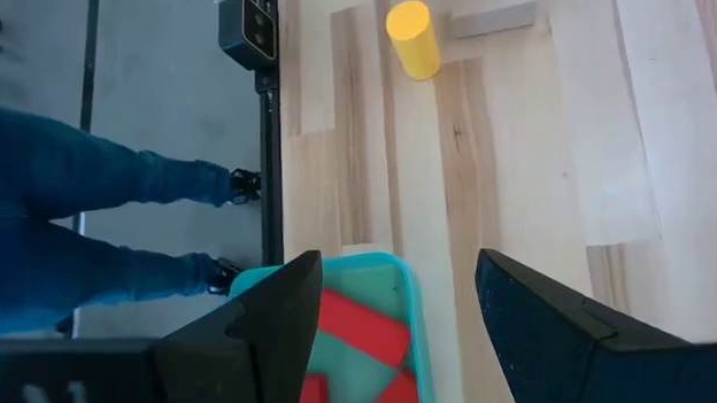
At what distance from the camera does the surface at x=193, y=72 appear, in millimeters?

1581 millimeters

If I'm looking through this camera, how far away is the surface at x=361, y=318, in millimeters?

285 millimeters

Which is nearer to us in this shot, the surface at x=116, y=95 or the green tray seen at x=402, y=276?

the green tray seen at x=402, y=276

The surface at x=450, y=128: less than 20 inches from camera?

yes

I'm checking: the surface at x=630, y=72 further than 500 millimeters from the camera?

no

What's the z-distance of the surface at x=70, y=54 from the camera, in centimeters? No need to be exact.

188 centimeters

